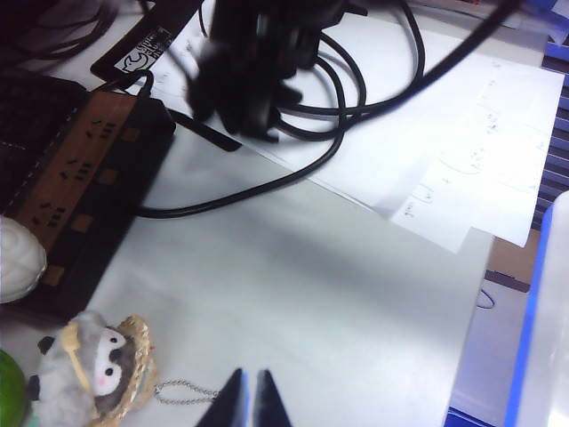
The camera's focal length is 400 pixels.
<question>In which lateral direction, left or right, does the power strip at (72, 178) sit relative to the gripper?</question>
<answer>Left.</answer>
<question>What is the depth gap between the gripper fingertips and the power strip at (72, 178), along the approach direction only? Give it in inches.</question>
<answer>9.0 inches.</answer>
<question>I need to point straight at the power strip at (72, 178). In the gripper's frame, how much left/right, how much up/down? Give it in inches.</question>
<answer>Left by 6.6 inches, down by 2.0 inches.</answer>
